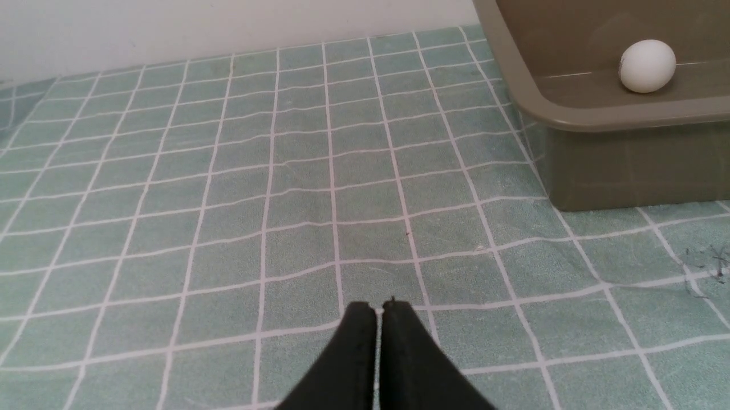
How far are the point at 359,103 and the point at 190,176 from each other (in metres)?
0.156

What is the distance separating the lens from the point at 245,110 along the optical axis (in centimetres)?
46.6

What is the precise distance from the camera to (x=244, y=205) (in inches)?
14.38

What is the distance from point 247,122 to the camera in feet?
1.477

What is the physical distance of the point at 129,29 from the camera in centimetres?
53.6

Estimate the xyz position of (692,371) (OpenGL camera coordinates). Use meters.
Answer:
(0.151, -0.075, -0.240)

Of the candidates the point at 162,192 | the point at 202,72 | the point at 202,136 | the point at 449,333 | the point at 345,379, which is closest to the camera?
the point at 345,379

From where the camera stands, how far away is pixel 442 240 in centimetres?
32.0

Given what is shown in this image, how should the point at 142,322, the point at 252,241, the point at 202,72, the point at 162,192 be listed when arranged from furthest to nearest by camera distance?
the point at 202,72, the point at 162,192, the point at 252,241, the point at 142,322

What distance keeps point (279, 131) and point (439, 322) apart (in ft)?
0.763

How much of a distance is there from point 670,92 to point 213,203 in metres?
0.364

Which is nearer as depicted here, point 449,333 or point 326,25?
point 449,333

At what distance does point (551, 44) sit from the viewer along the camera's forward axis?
0.429 meters

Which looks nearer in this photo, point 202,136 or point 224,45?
point 202,136

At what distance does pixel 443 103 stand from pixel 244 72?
213mm

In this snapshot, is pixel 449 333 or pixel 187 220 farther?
pixel 187 220

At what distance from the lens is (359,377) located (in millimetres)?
83

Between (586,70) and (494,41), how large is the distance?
16.5 cm

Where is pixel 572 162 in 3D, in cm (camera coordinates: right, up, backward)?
(11.3, 2.7, -28.4)

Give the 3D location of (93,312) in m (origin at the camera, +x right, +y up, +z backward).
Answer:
(-0.162, -0.060, -0.306)

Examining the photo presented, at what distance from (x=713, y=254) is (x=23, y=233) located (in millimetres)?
445

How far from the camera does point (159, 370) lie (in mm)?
272

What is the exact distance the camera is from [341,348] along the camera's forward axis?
92 millimetres
